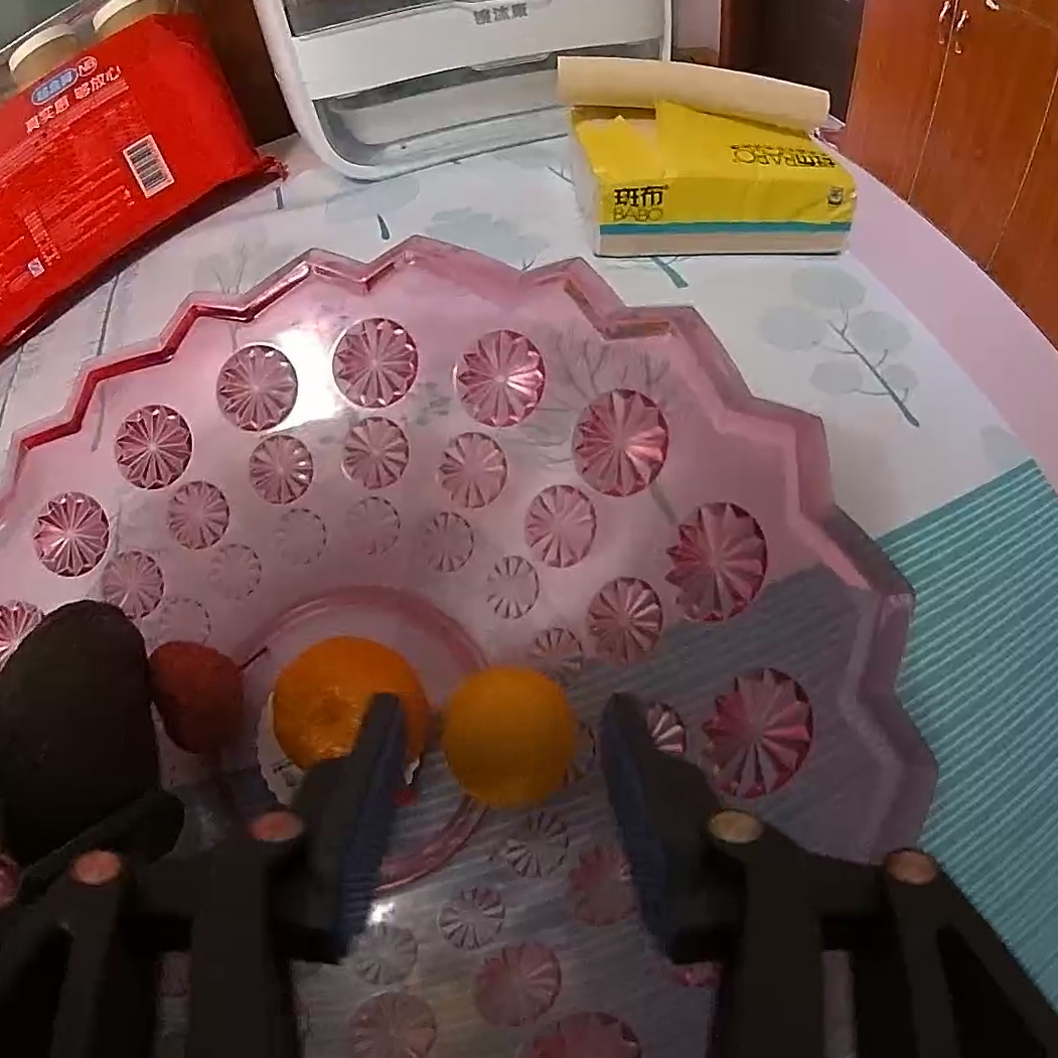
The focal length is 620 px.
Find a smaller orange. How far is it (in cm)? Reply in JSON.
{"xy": [511, 735], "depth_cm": 14.0}
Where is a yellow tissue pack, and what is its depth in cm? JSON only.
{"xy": [712, 189], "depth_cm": 23.4}
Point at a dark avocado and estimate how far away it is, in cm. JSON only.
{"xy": [69, 732], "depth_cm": 11.6}
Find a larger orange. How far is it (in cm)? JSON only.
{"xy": [338, 693], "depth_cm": 14.2}
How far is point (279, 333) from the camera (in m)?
0.189
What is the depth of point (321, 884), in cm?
6.9
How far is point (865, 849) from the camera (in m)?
0.088
